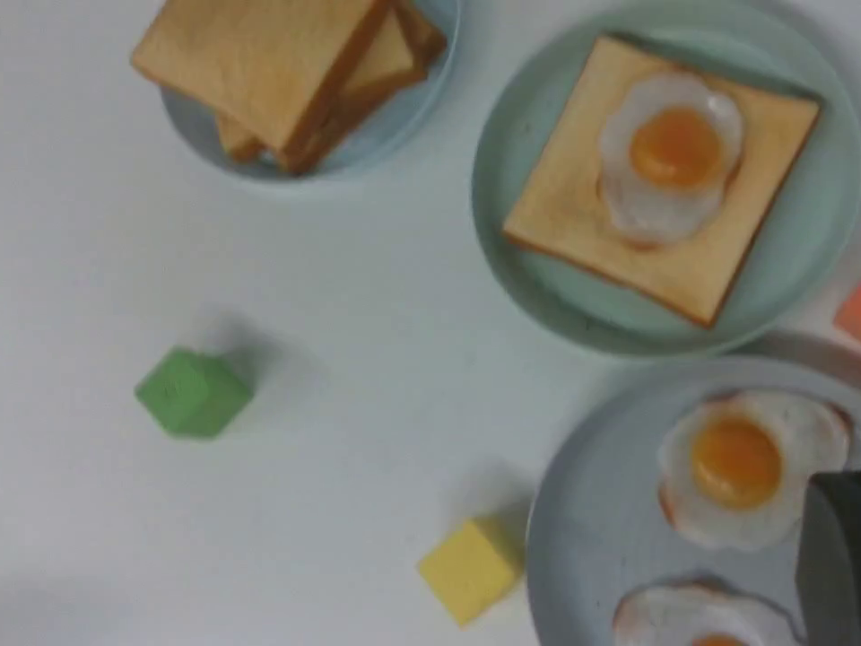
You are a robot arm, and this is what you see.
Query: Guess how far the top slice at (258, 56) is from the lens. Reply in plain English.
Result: The camera is 42.4 centimetres from the top slice at (258, 56).
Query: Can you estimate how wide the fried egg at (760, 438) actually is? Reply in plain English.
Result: Something like 7.8 centimetres.
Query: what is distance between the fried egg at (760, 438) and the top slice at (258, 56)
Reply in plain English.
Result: approx 31.7 centimetres
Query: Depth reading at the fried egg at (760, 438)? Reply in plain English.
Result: It's roughly 37.5 centimetres from the lens.
